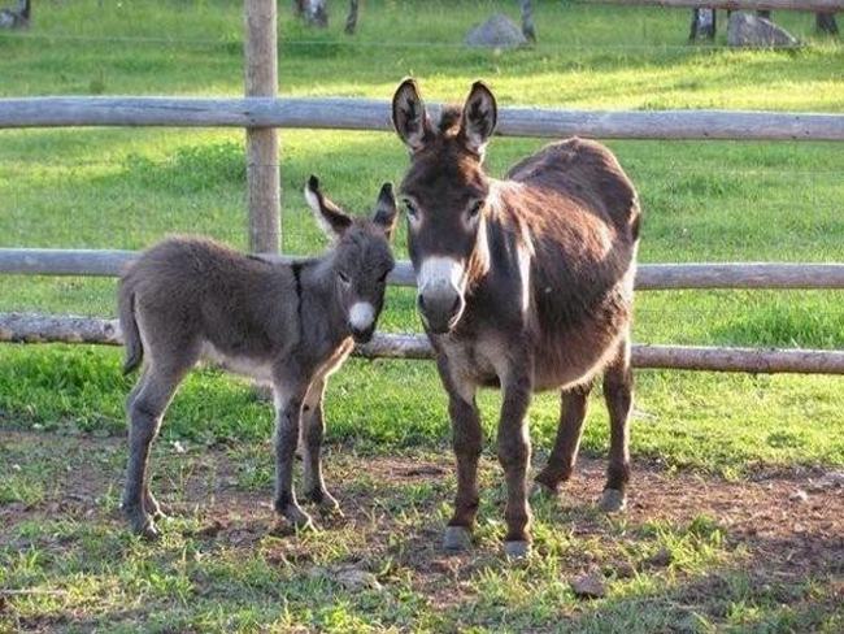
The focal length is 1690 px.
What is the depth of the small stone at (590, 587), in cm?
573.8
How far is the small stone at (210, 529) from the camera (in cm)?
651.6
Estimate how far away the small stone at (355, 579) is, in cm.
587.9
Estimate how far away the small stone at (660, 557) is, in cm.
614.5
